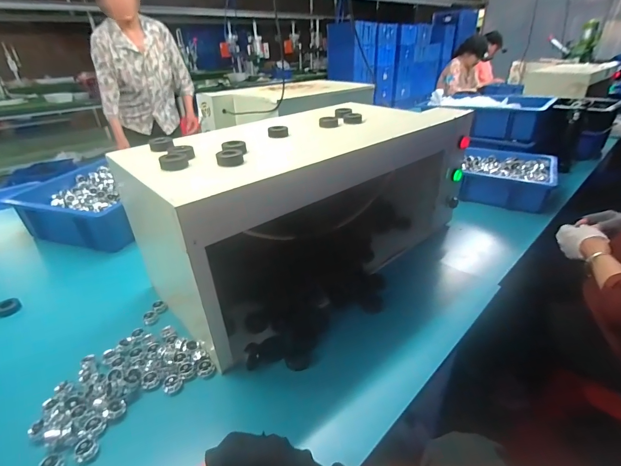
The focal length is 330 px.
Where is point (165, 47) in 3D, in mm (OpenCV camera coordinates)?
(-954, -1217, 2182)

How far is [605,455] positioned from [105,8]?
2967 millimetres

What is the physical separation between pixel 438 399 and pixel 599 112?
60.86 inches

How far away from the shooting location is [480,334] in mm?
1025

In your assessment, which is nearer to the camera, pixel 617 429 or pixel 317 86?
pixel 617 429

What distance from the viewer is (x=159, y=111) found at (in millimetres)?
2241

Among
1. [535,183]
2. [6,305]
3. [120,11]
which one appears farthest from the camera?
[120,11]

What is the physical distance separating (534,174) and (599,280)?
0.408m

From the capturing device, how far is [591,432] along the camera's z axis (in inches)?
33.81

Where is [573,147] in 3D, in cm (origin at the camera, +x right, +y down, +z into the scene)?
(112.8, -36.6, 142.6)

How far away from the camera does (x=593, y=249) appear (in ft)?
2.709

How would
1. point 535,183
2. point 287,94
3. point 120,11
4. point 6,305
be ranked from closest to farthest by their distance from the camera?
point 6,305
point 535,183
point 287,94
point 120,11

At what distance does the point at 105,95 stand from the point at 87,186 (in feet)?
4.379

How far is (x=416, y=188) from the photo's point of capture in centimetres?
79.4

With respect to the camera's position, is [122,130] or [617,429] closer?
[617,429]

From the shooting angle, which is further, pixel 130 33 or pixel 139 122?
pixel 139 122

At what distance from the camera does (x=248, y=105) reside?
1176 millimetres

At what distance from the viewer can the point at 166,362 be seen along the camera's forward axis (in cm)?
50.3

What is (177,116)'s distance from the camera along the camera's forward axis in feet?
7.812

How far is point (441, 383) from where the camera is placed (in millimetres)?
903

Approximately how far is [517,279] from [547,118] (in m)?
0.847

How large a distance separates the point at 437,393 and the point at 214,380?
66.6 centimetres

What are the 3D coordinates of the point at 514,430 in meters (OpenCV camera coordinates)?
(0.611, 0.592, 0.999)
